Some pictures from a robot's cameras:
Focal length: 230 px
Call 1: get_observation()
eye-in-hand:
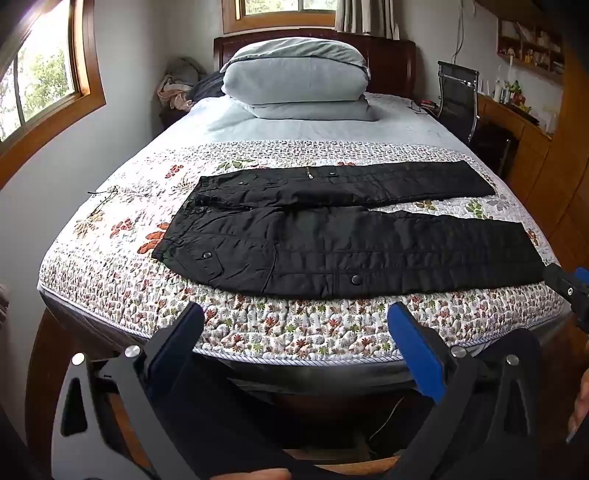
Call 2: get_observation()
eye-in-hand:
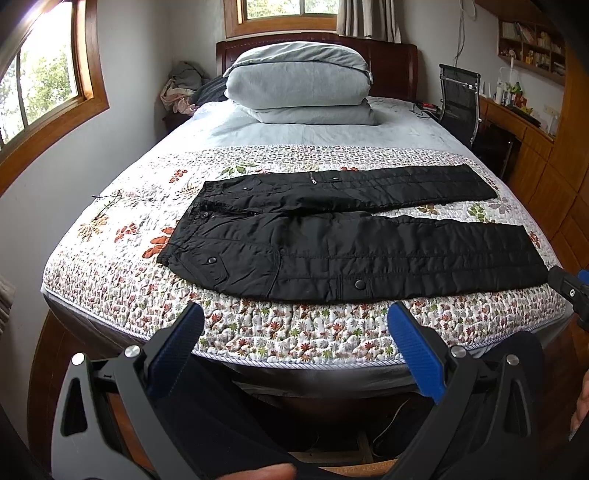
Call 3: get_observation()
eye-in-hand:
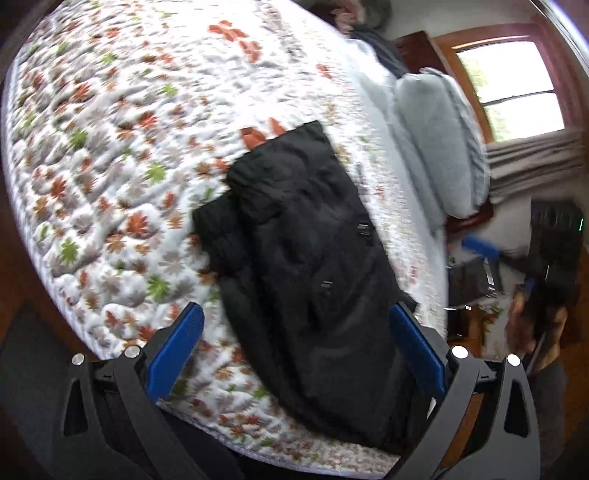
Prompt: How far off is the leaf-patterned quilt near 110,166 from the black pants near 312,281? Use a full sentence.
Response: The estimated distance from the leaf-patterned quilt near 110,166 to the black pants near 312,281 is 13.8 centimetres.

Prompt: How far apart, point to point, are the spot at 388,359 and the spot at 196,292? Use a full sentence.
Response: The spot at 388,359 and the spot at 196,292 are 23.0 centimetres apart.

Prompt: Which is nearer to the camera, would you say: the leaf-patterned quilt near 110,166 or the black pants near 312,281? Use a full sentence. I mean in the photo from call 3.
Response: Between the leaf-patterned quilt near 110,166 and the black pants near 312,281, the lens is nearest to the leaf-patterned quilt.

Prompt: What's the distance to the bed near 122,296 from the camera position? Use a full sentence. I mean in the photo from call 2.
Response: The scene depth at the bed near 122,296 is 36.5 centimetres.

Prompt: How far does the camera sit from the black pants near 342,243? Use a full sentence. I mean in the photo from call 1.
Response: In camera coordinates, the black pants near 342,243 have a depth of 42.6 centimetres.

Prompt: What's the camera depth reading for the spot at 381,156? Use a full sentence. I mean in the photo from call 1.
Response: The spot at 381,156 sits 72.8 centimetres from the camera.

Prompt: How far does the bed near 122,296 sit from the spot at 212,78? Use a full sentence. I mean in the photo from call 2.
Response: A string stretched from the spot at 212,78 to the bed near 122,296 would measure 214.3 centimetres.

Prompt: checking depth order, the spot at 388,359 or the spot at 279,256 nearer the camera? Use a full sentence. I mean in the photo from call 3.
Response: Of the spot at 388,359 and the spot at 279,256, the shallower in depth is the spot at 279,256.

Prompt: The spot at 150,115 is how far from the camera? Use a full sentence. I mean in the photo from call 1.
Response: Looking through the camera, the spot at 150,115 is about 147.2 centimetres away.

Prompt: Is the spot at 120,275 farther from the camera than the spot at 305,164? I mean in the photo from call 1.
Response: Nope

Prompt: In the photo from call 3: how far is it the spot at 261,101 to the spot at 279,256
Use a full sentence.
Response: The spot at 279,256 lies at a distance from the spot at 261,101 of about 16.1 centimetres.

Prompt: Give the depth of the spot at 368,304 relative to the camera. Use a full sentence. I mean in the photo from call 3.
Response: The depth of the spot at 368,304 is 20.5 centimetres.

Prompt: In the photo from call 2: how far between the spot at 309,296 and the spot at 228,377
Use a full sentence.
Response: The spot at 309,296 and the spot at 228,377 sit about 21.7 centimetres from each other.

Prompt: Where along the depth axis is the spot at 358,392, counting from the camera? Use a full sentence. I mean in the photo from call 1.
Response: The spot at 358,392 lies at roughly 35.8 centimetres from the camera.

